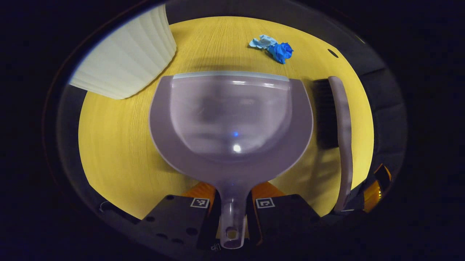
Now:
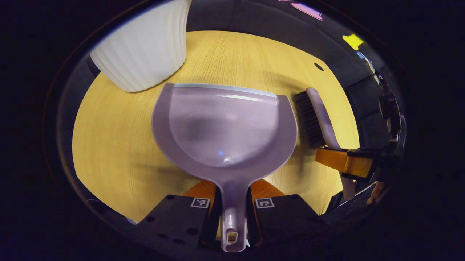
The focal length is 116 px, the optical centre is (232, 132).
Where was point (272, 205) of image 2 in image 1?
on the gripper
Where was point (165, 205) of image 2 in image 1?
on the gripper
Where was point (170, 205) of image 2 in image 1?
on the gripper
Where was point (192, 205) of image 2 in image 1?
on the gripper
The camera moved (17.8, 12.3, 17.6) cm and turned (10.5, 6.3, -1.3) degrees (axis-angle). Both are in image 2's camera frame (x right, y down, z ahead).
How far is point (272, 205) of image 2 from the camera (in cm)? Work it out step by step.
Match in image 1: it moves with the camera, so can't triangulate
Estimated depth ≈ 6.7 cm
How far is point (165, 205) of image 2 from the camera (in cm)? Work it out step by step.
Match in image 1: it moves with the camera, so can't triangulate
Estimated depth ≈ 6.0 cm
